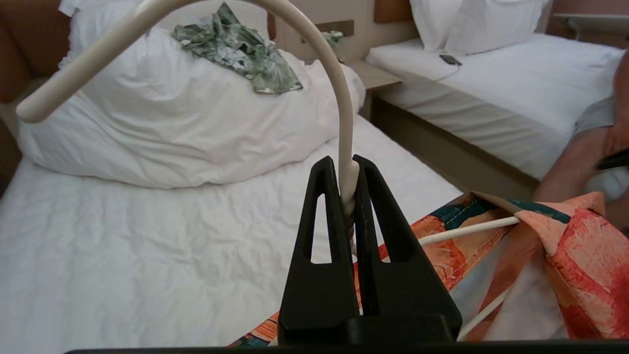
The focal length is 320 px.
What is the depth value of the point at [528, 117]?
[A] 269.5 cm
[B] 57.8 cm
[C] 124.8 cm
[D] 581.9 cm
[C] 124.8 cm

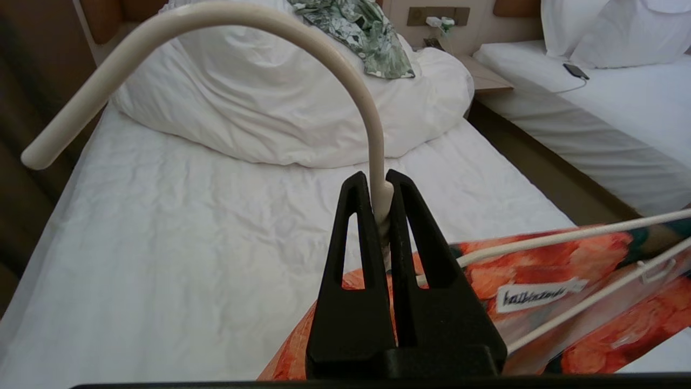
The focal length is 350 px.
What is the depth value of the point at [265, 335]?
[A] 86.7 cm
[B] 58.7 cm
[B] 58.7 cm

